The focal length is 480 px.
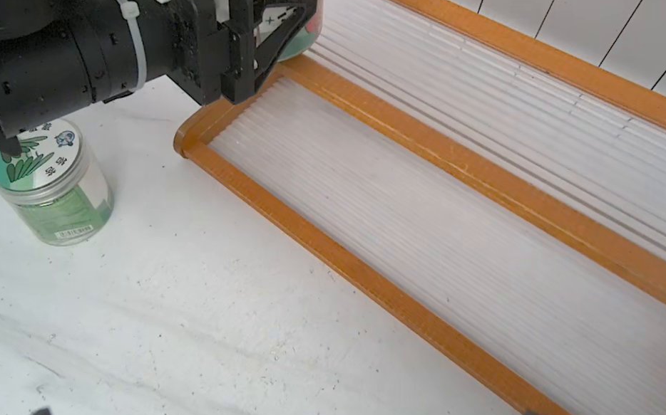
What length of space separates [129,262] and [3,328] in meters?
0.12

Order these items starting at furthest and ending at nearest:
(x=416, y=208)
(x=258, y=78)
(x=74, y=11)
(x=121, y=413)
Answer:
(x=416, y=208)
(x=121, y=413)
(x=258, y=78)
(x=74, y=11)

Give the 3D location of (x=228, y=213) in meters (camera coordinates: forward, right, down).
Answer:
(0.471, -0.107, 0.004)

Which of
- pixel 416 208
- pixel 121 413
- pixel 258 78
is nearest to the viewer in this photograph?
pixel 258 78

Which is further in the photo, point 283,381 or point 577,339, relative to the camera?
point 577,339

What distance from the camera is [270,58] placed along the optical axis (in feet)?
0.98

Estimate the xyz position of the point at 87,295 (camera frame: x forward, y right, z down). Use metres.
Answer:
(0.418, -0.224, 0.074)

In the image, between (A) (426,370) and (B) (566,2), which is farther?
(B) (566,2)

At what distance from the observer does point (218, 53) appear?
0.889ft

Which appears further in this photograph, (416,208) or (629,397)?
(416,208)

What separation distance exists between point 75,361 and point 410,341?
0.28 m

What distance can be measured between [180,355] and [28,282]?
162 mm

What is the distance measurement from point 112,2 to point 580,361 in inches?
16.68

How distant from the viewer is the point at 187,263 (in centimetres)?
44.0

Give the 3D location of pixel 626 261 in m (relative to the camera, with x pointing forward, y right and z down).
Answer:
(0.294, 0.164, 0.027)

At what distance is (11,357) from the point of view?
0.39 m

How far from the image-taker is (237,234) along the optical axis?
45.9 cm

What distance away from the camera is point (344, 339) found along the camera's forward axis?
1.368 ft

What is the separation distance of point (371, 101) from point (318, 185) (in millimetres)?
160

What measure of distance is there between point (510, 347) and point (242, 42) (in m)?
0.32

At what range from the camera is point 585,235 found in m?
0.30

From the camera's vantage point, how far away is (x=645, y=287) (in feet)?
0.96

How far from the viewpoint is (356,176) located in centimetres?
50.0
